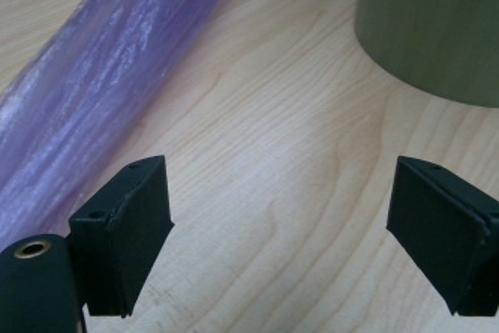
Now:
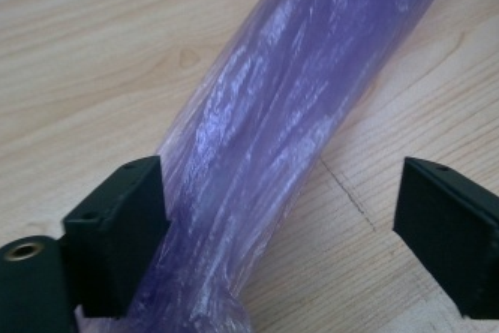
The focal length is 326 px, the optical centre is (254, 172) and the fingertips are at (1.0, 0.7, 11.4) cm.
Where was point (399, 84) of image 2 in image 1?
[161, 127]
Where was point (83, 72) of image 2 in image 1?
out of view
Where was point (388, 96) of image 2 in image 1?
[150, 141]
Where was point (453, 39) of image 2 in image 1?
[211, 81]
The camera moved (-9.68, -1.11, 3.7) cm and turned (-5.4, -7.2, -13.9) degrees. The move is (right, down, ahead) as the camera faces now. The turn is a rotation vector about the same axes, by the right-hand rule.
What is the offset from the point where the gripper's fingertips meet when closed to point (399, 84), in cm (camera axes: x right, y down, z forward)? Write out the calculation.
Same point in image 1: (161, 127)
Lens distortion: small
With the camera's turn undone = (161, 127) rotated by (5.4, 7.2, 13.9) degrees = (219, 81)
Shift in x = 219 - 399 = -180 px
Pixels from centre = 219 - 254 = -35 px
Depth = (focal length · move right - pixels from centre · move ahead) / shift = (326 · (-9.68) - (-35) · 3.7) / (-180) = (-3155.68 - (-129.5)) / (-180) = -3026.18 / (-180) = 16.8 cm
Right of the camera = (x - centre x) · depth / focal length = (399 - 254) · 16.8 / 326 = 7.5 cm
Down from the camera = (y - centre y) · depth / focal length = (84 - 172) · 16.8 / 326 = -4.5 cm
From the fingertips = (right, down, depth) - fingertips = (7.5, -4.5, 16.8) - (1.0, 0.7, 11.4) = (6.5, -5.2, 5.4) cm
Would the fingertips close on that exact spot? no
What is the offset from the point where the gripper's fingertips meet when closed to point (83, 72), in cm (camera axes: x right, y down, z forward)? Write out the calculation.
Same point in image 1: out of view, so can't triangulate
Depth ≈ 17.3 cm
Right of the camera ≈ -9.2 cm
Down from the camera ≈ -5.4 cm
From the fingertips = (right, down, depth) - fingertips = (-9.2, -5.4, 17.3) - (1.0, 0.7, 11.4) = (-10.2, -6.1, 5.9) cm
Would the fingertips close on that exact spot? no
